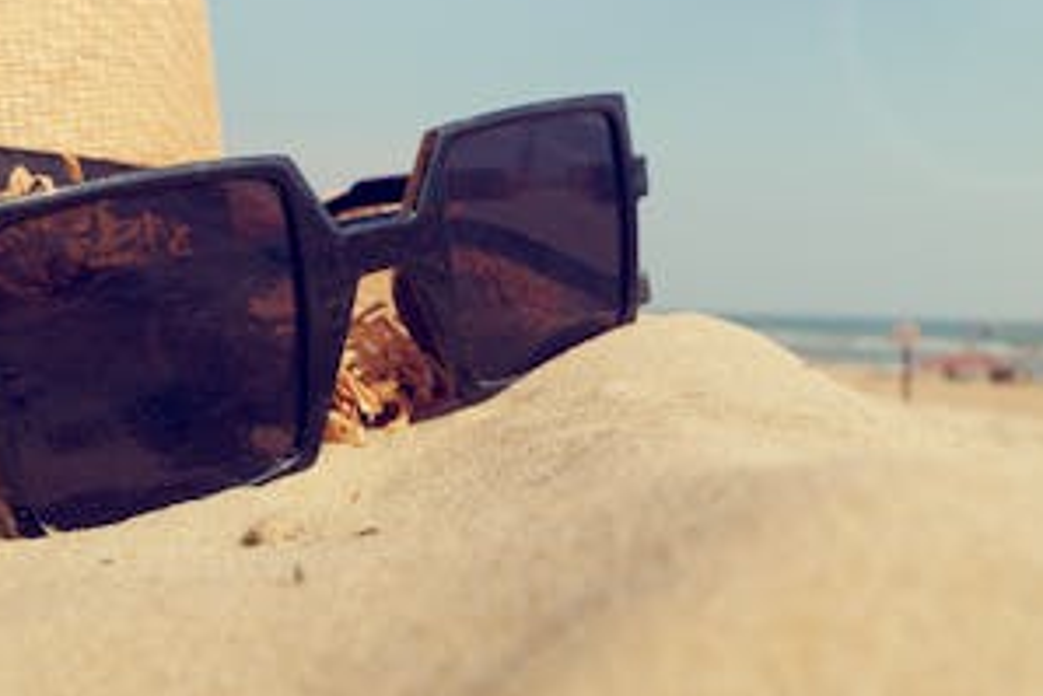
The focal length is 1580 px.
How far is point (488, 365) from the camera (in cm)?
29.8
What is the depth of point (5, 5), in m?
0.300
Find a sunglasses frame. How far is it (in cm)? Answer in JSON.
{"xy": [313, 271], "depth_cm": 27.9}
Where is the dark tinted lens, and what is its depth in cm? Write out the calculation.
Location: (145, 351)
Edge pixels: (26, 505), (267, 187)
Span in the image = √((267 − 26)² + (505 − 187)²) = 399 px
Actual span ≈ 6.6 cm
Depth = focal length × actual span / span in the image = 1580 × 6.6 / 399 = 26.1 cm
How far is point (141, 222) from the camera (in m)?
0.261
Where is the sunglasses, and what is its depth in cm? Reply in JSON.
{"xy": [267, 306], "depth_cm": 27.5}
